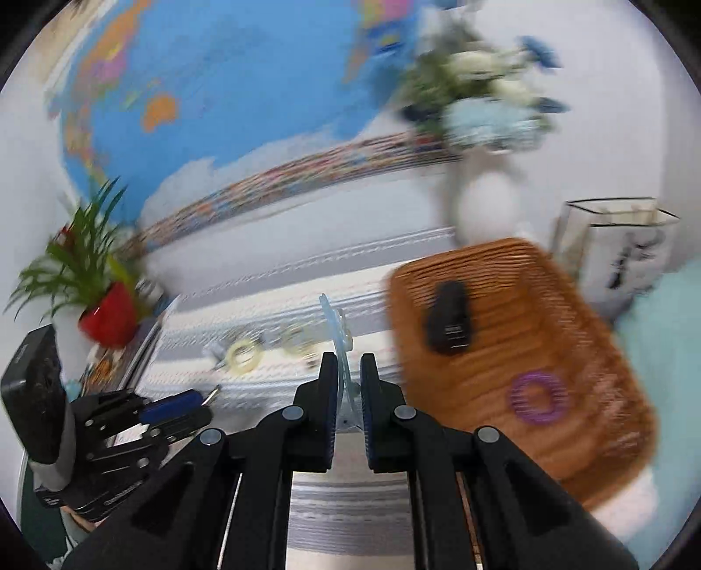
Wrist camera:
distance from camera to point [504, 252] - 27.6 cm
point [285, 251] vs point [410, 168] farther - point [285, 251]
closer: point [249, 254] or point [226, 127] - point [226, 127]
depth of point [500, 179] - 27.3 cm
